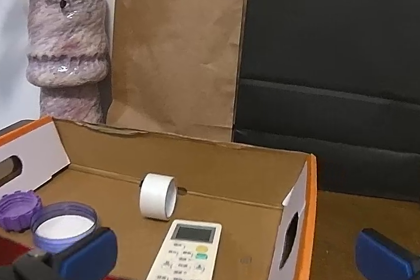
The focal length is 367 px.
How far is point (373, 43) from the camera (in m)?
0.399
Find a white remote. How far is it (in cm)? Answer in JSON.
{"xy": [190, 255], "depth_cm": 28.6}
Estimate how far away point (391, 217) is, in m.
0.403
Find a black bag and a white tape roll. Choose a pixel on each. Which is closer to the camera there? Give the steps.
Black bag: pixel (345, 45), depth ≈ 40.8 cm
White tape roll: pixel (158, 196), depth ≈ 35.1 cm
Depths: 35.1 < 40.8
Closer: white tape roll
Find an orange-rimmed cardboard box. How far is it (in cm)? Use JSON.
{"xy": [308, 212], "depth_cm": 26.3}
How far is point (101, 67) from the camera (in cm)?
52.0
